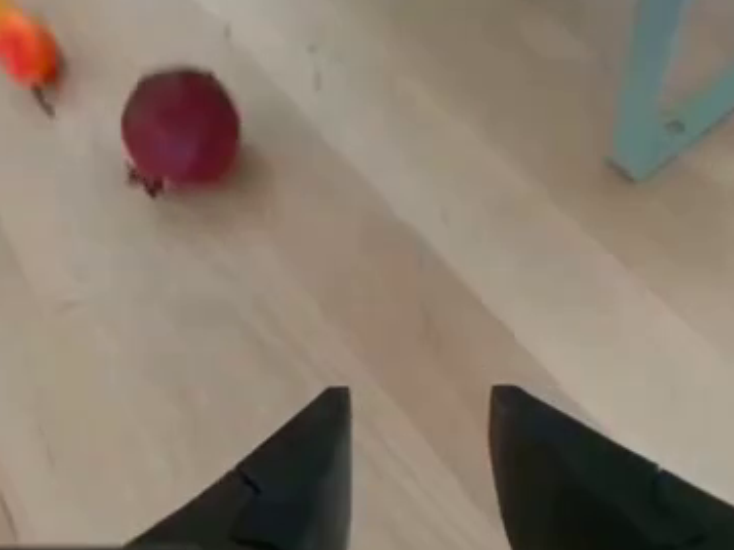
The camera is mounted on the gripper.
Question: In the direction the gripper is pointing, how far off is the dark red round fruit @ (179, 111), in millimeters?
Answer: 174 mm.

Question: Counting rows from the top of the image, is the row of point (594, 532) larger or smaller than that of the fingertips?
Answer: Larger.

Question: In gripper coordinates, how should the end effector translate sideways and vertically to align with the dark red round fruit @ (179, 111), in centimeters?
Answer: Left by 8.0 cm; up by 3.3 cm.

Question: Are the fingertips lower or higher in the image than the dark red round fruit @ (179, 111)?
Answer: Lower.

